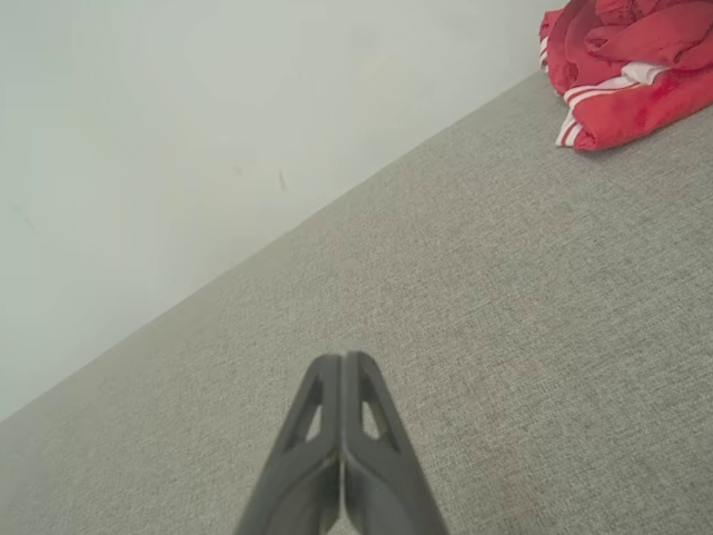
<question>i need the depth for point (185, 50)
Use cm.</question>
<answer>Point (185, 50) sits about 58.2 cm away.</answer>
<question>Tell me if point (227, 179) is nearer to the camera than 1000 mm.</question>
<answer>yes</answer>
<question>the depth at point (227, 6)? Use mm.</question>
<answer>Around 567 mm.</answer>
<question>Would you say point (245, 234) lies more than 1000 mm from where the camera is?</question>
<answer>no</answer>
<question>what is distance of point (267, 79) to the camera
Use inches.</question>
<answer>23.5 in from the camera.</answer>
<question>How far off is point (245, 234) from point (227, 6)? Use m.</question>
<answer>About 0.230 m, straight-line.</answer>
